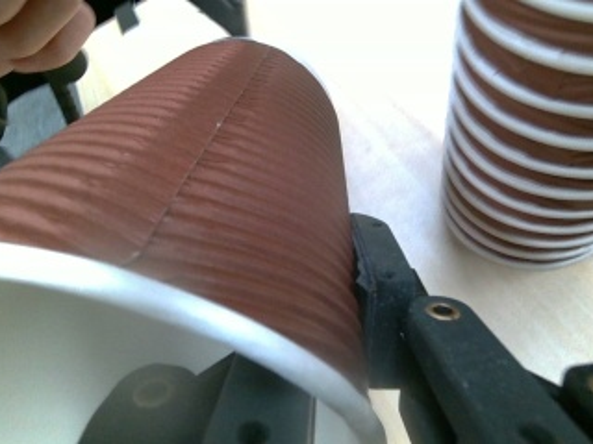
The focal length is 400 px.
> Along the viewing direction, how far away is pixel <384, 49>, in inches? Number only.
11.7
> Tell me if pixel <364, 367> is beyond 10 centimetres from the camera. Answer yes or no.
no
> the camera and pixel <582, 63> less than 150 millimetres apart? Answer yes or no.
yes
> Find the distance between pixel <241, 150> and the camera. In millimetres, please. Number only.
85
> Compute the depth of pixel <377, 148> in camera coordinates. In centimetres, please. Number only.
25.8
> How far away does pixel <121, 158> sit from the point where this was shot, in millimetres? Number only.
70
